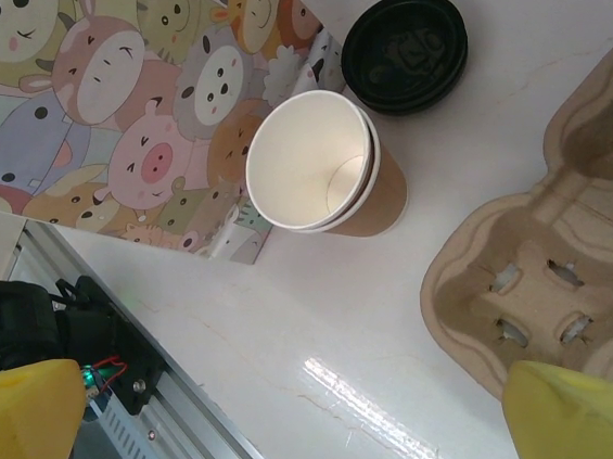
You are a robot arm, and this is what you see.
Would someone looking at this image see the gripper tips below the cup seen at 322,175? yes
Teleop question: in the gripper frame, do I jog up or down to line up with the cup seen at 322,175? down
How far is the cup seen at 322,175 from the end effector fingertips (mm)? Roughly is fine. 256
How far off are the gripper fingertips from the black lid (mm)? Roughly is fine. 304
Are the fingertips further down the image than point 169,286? yes
